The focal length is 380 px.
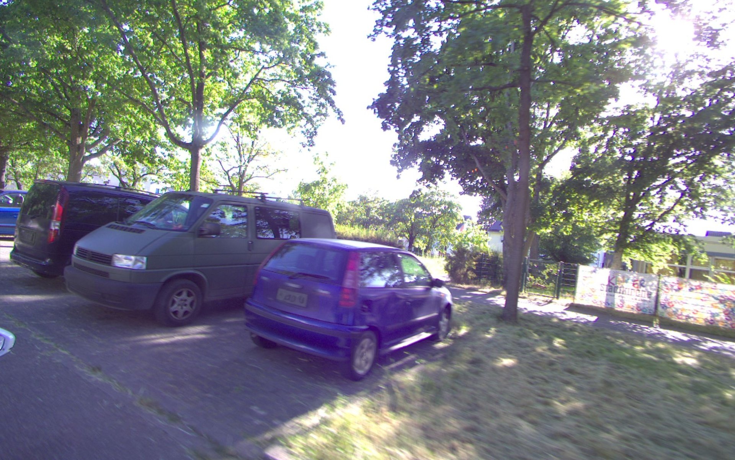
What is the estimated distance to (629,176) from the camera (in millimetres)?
14207

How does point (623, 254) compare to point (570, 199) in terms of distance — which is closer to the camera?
point (623, 254)

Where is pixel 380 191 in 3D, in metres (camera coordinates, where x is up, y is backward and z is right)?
(7.74, -61.90, 1.80)

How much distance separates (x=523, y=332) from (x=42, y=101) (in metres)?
27.3

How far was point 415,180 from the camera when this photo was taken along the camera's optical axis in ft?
73.1

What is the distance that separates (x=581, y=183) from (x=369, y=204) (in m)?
48.5

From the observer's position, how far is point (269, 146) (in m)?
25.3

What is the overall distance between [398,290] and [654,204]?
40.4ft

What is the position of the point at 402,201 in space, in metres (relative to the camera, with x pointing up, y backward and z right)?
(5.75, -57.45, 5.02)

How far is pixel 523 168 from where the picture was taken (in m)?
8.05

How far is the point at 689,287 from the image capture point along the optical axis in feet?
41.9

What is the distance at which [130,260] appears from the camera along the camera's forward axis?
15.8 feet

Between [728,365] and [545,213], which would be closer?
[728,365]

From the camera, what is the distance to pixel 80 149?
67.0ft

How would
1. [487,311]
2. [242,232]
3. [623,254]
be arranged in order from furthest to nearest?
[623,254] > [487,311] > [242,232]

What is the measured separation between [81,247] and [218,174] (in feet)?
67.8

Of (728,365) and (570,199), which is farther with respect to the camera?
(570,199)

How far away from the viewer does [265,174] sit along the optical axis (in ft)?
85.5

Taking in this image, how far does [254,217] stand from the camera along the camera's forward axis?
6274 millimetres

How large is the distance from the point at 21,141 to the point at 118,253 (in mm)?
32657

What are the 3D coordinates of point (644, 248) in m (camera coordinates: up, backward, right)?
(-0.31, -13.86, 10.11)

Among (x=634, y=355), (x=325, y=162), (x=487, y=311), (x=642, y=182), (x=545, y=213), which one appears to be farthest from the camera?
(x=325, y=162)

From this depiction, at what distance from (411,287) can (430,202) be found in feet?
175
